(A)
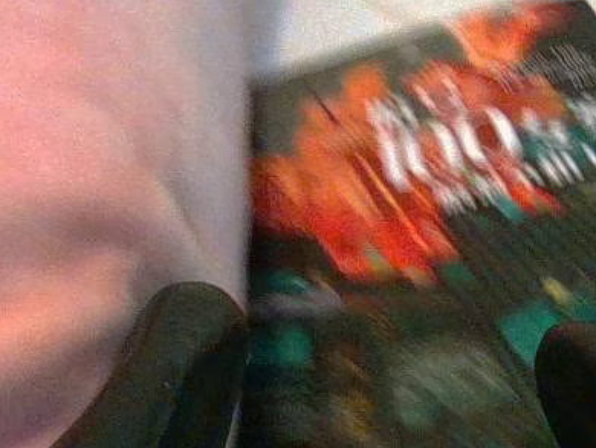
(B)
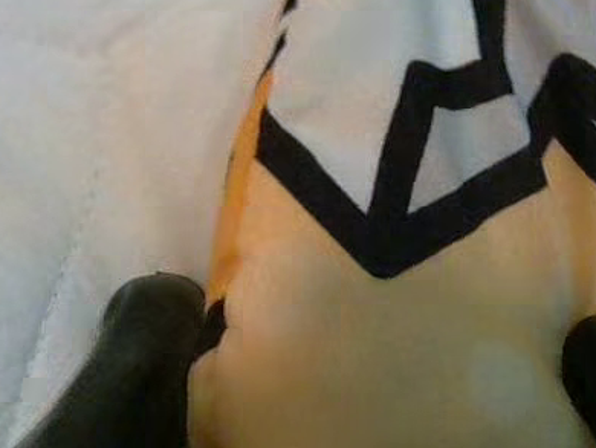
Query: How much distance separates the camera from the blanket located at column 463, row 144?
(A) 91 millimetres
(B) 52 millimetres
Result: (A)
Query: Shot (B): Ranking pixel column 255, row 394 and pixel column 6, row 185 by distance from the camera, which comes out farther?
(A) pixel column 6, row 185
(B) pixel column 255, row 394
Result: (A)
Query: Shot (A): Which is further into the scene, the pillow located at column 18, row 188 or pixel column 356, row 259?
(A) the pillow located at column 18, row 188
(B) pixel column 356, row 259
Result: (B)
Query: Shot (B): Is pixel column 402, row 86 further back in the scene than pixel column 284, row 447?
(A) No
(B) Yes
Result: (B)
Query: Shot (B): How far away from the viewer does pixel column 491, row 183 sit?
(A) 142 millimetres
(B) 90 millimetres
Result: (B)
